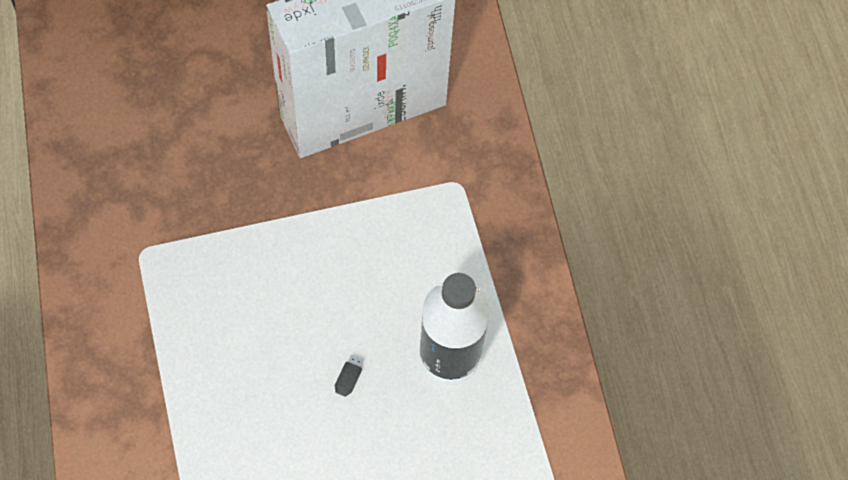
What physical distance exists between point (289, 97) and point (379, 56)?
0.331 ft

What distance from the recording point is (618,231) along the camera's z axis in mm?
2314

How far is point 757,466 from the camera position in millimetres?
2139

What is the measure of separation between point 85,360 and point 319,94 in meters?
0.348

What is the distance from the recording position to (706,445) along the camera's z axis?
2152 millimetres

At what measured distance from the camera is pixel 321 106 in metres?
1.381

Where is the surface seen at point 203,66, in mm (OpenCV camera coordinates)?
(-241, -190, 1501)

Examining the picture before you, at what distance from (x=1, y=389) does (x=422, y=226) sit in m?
1.019

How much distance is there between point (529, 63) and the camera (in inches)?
96.78

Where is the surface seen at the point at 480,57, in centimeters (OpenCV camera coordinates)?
(6.2, -20.2, 151.7)

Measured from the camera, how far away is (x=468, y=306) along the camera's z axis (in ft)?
3.996

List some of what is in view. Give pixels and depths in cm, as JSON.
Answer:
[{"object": "box", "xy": [357, 65], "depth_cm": 134.4}]

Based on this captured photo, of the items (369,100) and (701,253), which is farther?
(701,253)

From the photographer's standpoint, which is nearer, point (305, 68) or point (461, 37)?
point (305, 68)

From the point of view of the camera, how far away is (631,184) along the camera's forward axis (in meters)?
2.355

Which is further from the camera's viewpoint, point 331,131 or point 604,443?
point 331,131

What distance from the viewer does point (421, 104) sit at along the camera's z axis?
146.4 cm

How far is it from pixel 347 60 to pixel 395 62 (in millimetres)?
61
